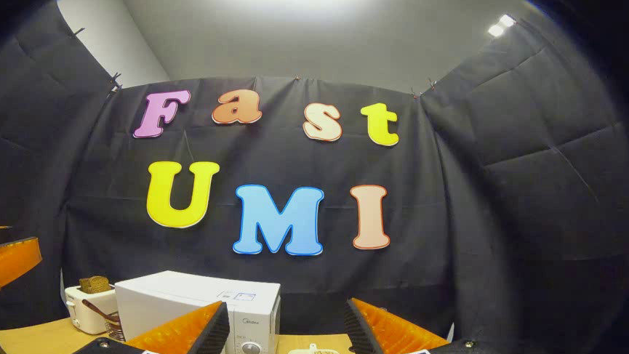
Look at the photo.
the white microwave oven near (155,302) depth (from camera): 351 millimeters
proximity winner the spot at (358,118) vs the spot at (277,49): the spot at (358,118)
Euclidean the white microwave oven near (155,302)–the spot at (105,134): 1207 millimeters
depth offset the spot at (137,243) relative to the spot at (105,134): -171 millimeters
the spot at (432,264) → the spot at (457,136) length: 628 millimeters
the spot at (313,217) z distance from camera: 911 millimeters
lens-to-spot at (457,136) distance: 863 millimeters
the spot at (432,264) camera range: 844 millimeters
